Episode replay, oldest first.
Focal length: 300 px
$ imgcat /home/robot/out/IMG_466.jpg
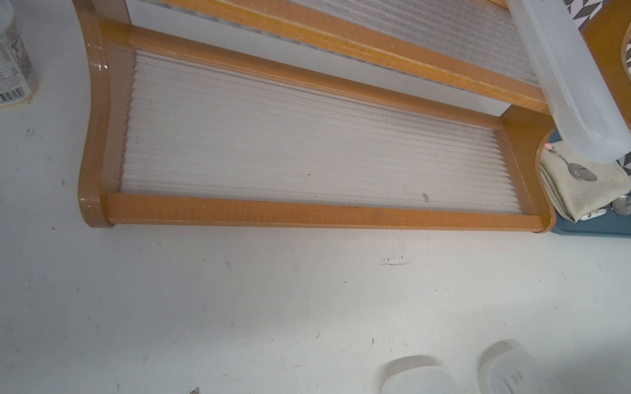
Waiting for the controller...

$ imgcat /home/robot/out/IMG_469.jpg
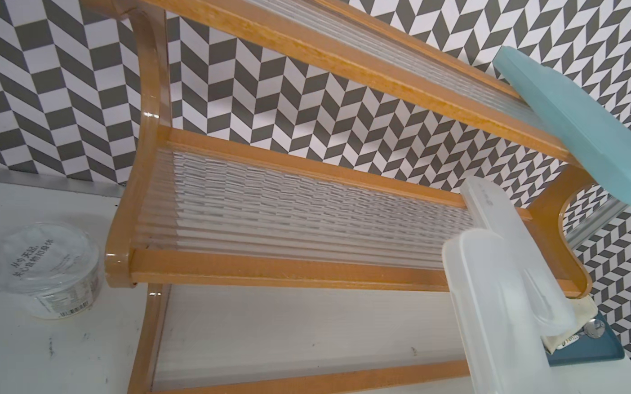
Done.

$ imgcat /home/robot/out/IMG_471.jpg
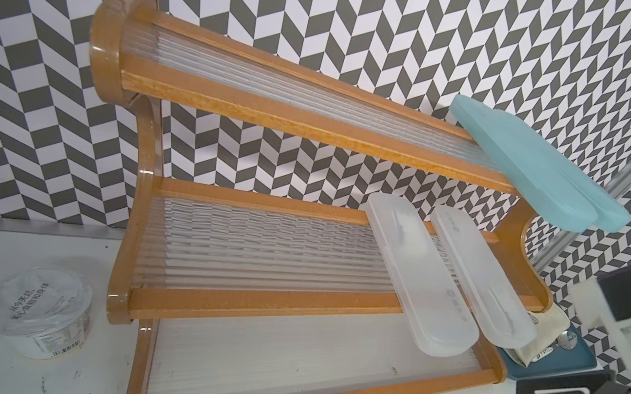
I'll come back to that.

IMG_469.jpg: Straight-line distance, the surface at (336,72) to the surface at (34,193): 392 mm.
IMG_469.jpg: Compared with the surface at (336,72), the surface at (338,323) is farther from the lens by 198 mm.
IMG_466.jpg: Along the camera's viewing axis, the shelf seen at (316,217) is 288 mm out.
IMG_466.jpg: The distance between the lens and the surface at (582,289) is 368 mm.
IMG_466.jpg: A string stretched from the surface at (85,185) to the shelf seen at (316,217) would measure 165 mm.
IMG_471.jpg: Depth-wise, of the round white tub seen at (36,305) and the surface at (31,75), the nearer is the round white tub seen at (36,305).
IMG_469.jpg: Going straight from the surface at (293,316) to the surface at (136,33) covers 280 mm.
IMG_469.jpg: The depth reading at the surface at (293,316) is 362 mm.
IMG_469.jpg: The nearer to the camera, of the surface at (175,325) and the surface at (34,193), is the surface at (175,325).
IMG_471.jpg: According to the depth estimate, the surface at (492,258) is 375 mm from the camera.
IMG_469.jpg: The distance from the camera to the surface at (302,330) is 353 mm.
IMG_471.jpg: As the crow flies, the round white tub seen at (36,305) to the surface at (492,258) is 491 mm.
